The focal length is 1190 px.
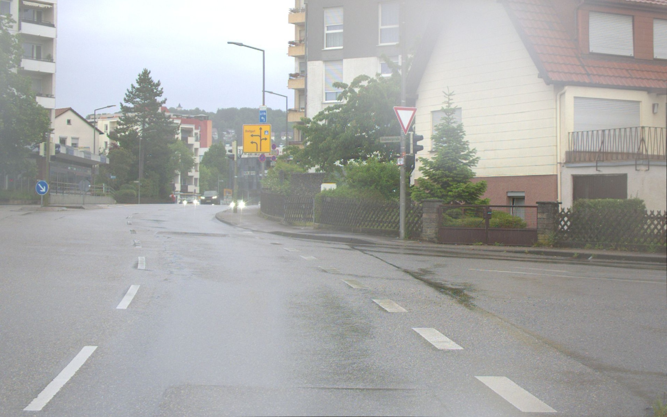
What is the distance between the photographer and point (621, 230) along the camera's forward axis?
28.9 metres

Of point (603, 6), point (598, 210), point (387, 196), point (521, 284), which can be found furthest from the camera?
point (387, 196)

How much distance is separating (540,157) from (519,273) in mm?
13887

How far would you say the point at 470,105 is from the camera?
1445 inches

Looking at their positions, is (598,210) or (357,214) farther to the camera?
(357,214)

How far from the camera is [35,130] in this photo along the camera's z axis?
74.5 m

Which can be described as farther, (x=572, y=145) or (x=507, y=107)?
(x=507, y=107)

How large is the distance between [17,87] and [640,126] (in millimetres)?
51508

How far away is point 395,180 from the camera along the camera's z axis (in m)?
36.2

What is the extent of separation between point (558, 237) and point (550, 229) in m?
0.30

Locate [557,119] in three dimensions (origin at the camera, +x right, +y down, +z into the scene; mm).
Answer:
(6256, -2347, 32973)

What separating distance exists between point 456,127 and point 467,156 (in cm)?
88

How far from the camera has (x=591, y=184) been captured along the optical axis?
32132 mm

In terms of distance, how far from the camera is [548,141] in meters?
33.3

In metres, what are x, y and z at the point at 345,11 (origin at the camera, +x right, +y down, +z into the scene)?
(0.79, -10.35, 64.54)

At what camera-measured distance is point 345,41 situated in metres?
65.1

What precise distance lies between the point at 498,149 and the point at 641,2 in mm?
5859

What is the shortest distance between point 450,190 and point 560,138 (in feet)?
11.7

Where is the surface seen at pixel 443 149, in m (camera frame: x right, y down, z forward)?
(3.06, -1.49, 32.37)

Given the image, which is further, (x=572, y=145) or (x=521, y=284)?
(x=572, y=145)

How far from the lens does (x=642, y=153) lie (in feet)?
110

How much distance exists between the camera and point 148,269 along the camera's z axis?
19.6 meters

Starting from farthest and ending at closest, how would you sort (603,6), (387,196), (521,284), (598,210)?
(387,196), (603,6), (598,210), (521,284)
